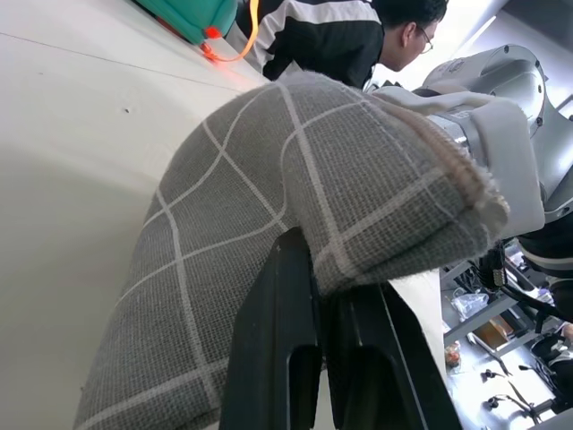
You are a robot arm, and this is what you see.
**Question:** If you stretched a string from the spot at pixel (185, 230) straight to the fabric at (295, 179), how long would it be? (Unit: mm) Roughly is fine. Just the number.
**Answer:** 53

**Question:** Find the distance between the spot at pixel (438, 120) and the camera. (Unit: mm) Roughly is fine. Just the number.
**Answer:** 123

**Question:** Which one is more distant from the lens: the spot at pixel (529, 251) or the fabric at (295, 179)?
**Answer:** spot at pixel (529, 251)

**Question:** What is the distance between the spot at pixel (220, 253) and the spot at pixel (367, 133), measured point to point? (Unit: mm) Roughly is fine. Just the number.
**Answer:** 55

**Question:** Range to the spot at pixel (243, 195)? (Unit: mm) Roughly is fine. Just the number.
**Answer:** 122

**Question:** How far does the camera sit from the spot at pixel (171, 202)? (Unit: mm) Roughly is fine. Just the number.
**Answer:** 146

**Question:** What is the true 3D distance from the spot at pixel (438, 120) to the spot at pixel (529, 251)? (Unit: mm) Roughly is fine. Just the number.
**Answer:** 200

**Question:** Straight-line distance, the spot at pixel (171, 202) to the spot at pixel (243, 195)? (Unit: mm) Roughly is fine. Just the number.
**Answer:** 41

